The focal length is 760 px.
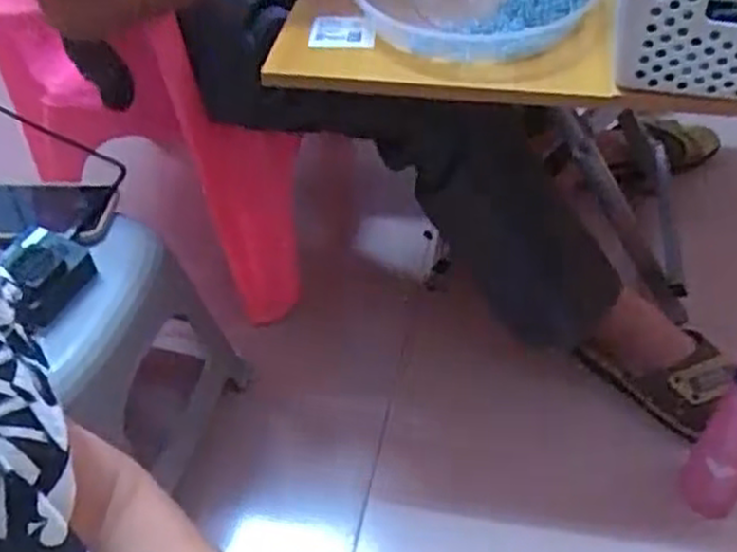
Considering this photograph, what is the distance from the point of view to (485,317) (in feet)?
3.470

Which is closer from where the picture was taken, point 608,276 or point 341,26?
point 341,26

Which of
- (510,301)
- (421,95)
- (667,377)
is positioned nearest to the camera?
(421,95)

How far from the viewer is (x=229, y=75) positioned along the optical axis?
2.832 ft

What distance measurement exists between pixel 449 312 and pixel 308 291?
0.760 feet

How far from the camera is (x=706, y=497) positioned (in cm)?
82.9

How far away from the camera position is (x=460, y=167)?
95.1cm

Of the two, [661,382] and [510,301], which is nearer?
[661,382]

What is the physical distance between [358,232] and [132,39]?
526 mm

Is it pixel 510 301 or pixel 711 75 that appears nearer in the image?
pixel 711 75

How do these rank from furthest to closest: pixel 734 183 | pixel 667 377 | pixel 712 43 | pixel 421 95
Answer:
pixel 734 183 > pixel 667 377 > pixel 421 95 > pixel 712 43

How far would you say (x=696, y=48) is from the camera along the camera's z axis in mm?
533

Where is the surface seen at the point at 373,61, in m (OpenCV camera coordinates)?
(0.004, -0.190, 0.657)

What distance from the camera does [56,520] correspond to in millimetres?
260

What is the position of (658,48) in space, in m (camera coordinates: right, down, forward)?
(0.219, -0.171, 0.545)

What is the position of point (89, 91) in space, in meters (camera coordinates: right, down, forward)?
(-0.348, -0.232, 0.954)

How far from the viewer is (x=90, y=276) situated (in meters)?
0.800

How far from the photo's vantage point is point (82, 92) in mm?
967

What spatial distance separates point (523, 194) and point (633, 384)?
0.916 ft

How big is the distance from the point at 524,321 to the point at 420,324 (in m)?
0.149

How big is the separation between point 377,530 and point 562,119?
0.538m

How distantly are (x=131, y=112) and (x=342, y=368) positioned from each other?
45.3 centimetres

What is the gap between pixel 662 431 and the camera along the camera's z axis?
3.105ft
